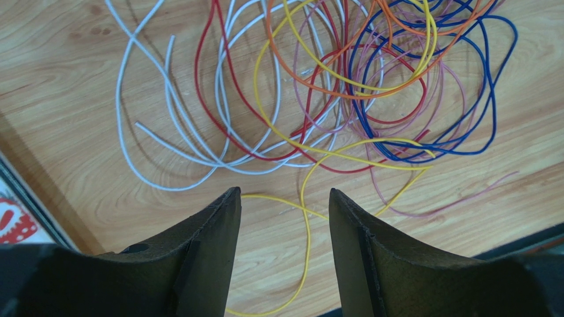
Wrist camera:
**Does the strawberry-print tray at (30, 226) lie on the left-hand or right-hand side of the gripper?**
Left

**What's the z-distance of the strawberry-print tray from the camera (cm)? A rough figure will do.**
19 centimetres

